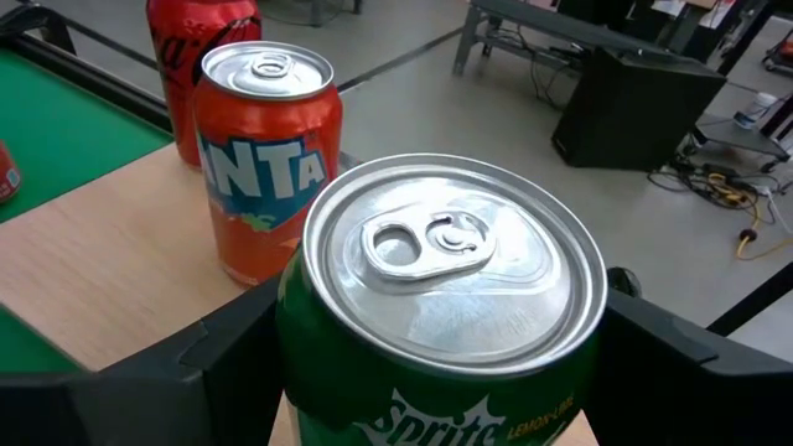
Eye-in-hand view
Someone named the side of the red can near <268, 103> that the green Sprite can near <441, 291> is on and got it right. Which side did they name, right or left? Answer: Right
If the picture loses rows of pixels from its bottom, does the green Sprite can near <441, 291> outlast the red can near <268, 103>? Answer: No
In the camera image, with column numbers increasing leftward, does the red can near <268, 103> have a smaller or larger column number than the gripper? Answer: Larger
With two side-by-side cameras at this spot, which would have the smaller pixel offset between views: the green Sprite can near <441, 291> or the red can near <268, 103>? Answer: The red can
